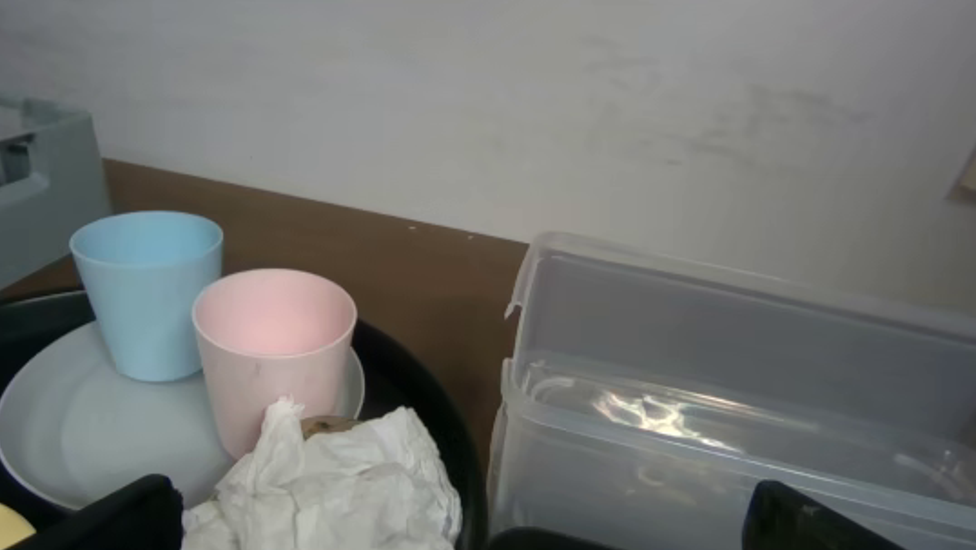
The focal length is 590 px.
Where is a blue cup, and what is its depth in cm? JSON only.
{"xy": [147, 240], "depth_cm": 35.7}
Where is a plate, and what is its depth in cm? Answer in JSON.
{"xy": [95, 429], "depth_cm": 31.6}
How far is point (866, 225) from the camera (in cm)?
56.0
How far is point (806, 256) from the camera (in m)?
0.584
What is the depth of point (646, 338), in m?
0.401
